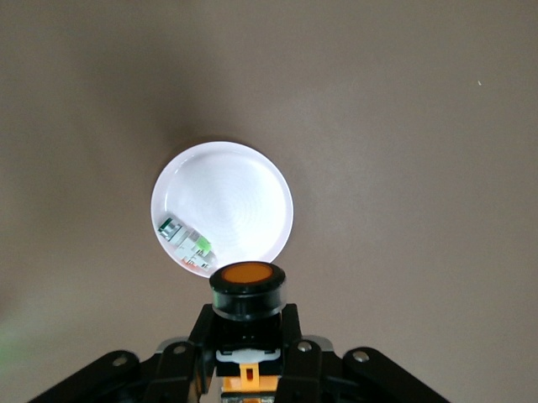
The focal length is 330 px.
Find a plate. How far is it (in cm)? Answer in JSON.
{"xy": [245, 197], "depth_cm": 43.3}
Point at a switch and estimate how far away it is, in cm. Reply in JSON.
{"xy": [248, 290], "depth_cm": 13.1}
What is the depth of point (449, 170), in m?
0.430
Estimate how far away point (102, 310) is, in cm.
46.7
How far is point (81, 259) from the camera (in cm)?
45.1
